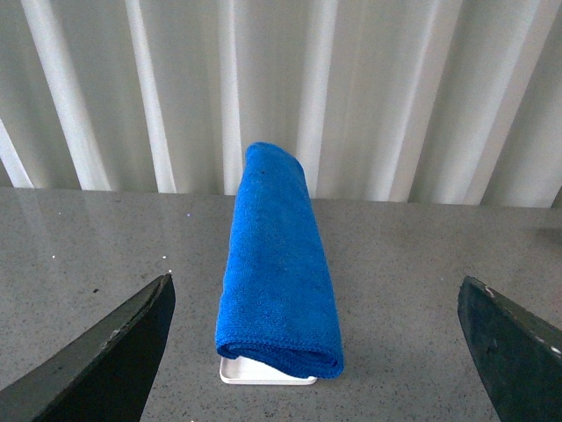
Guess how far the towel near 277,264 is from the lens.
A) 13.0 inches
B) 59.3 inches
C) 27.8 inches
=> A) 13.0 inches
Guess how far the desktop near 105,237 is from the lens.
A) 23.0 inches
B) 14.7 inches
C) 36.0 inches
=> A) 23.0 inches
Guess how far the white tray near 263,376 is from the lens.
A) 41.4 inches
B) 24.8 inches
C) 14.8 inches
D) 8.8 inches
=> C) 14.8 inches
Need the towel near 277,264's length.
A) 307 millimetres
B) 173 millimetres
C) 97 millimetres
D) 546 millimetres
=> A) 307 millimetres
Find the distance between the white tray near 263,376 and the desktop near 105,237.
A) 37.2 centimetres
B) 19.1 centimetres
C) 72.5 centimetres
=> A) 37.2 centimetres
